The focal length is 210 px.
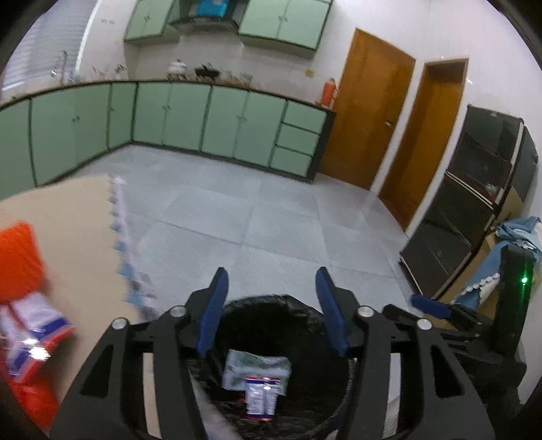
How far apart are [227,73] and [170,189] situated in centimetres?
131.7

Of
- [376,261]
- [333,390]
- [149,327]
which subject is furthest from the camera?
[376,261]

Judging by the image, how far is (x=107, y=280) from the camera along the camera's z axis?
0.15 m

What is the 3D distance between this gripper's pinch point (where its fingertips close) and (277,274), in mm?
832

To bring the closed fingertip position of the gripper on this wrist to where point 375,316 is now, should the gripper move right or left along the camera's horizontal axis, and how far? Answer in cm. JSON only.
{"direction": "right", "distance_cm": 4.2}

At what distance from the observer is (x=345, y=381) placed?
32.7cm

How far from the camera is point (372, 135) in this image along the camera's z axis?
2.28 m

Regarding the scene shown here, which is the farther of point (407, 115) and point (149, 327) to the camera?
point (407, 115)

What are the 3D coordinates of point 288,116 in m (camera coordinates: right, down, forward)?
(0.146, -0.974, 1.747)

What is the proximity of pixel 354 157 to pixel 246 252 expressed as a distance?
6.871 ft

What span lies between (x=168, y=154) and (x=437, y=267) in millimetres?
2446

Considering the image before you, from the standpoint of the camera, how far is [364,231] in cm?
153.4

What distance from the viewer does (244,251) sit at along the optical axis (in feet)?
3.31

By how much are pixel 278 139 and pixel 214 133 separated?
63.4cm

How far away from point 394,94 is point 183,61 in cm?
271.0

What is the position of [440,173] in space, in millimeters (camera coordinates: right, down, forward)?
(1580, -459, 1456)

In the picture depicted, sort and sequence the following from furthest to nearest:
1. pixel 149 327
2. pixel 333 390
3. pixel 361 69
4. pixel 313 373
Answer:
pixel 361 69 > pixel 313 373 > pixel 333 390 > pixel 149 327

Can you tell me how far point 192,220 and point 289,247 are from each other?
21.98 inches

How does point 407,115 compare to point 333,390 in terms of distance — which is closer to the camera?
point 333,390

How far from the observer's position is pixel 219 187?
4.963 ft

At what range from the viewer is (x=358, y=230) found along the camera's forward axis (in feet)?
5.02

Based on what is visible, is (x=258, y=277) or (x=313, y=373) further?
(x=258, y=277)

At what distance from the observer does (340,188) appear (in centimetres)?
228.4

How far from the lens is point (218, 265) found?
88.7cm

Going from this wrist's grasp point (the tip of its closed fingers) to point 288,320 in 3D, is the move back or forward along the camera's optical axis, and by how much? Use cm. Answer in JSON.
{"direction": "forward", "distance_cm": 30.0}

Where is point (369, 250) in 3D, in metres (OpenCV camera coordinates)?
(0.663, 0.200, 1.320)

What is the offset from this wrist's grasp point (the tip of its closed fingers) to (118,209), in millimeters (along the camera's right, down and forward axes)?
(-223, -53, 109)
